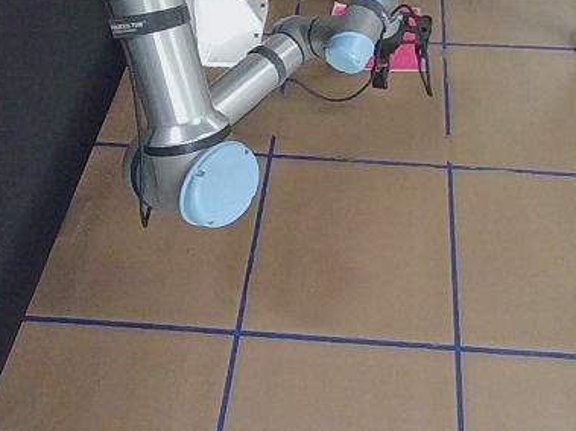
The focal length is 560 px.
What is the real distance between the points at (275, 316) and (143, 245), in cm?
31.4
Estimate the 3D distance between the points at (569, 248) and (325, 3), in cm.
91.3
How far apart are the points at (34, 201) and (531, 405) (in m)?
1.070
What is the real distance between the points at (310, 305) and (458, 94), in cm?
64.0
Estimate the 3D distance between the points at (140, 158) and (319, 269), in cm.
44.9
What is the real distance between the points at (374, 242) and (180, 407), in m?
0.462
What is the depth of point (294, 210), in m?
1.176
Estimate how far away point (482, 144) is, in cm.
127.4
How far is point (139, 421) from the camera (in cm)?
93.7
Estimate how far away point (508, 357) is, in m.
0.998
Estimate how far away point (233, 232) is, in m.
1.148
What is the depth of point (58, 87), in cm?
126.7
